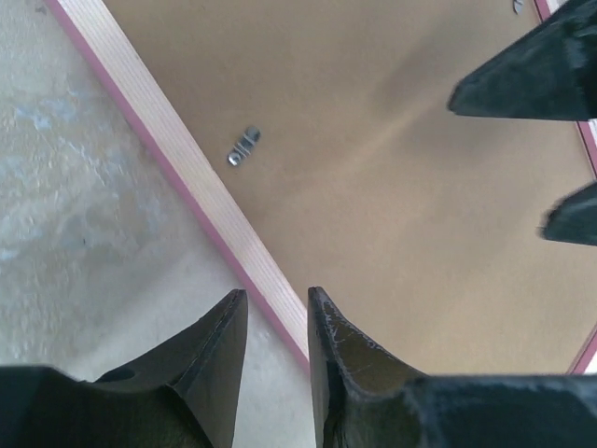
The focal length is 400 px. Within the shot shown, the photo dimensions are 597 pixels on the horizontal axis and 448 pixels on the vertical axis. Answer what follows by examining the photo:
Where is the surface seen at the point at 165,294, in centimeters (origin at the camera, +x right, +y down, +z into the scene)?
(-6.3, 3.3, 18.9)

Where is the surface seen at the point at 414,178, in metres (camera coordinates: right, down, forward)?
(0.077, -0.030, 0.266)

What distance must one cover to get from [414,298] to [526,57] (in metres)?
0.157

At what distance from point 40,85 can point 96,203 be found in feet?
0.173

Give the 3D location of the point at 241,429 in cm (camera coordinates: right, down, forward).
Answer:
(-3.0, 10.7, 20.7)

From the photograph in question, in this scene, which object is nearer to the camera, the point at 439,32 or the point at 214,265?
the point at 214,265

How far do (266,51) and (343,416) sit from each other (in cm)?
19.8

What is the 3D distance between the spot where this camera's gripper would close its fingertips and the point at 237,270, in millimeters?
56

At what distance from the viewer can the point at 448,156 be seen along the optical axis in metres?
0.282

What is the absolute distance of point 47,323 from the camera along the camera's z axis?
0.165 meters

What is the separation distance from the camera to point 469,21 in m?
0.294

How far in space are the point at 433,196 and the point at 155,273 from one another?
186 millimetres

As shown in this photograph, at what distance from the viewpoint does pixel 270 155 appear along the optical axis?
20.8 centimetres

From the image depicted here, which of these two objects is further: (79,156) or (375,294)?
(375,294)

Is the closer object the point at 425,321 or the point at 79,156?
the point at 79,156

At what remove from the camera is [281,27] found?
21.4 cm

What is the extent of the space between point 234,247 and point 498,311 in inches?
8.75

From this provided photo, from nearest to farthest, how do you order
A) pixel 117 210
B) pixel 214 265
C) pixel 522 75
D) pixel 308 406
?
pixel 522 75, pixel 117 210, pixel 214 265, pixel 308 406

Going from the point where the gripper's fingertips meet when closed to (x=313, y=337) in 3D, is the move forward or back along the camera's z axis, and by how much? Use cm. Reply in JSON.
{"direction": "back", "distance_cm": 4.4}

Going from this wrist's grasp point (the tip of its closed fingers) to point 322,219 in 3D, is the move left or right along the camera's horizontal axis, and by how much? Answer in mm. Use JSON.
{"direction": "right", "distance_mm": 21}

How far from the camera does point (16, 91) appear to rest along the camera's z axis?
0.529ft

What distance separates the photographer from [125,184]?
7.13 inches

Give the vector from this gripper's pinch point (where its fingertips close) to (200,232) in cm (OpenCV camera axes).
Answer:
(-4.1, -2.2, 4.9)

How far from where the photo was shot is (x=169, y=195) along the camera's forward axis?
190 millimetres

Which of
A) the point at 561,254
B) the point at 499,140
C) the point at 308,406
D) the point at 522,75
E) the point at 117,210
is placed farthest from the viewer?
the point at 561,254

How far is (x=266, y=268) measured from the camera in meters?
0.198

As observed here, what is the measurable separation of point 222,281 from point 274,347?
4.7cm
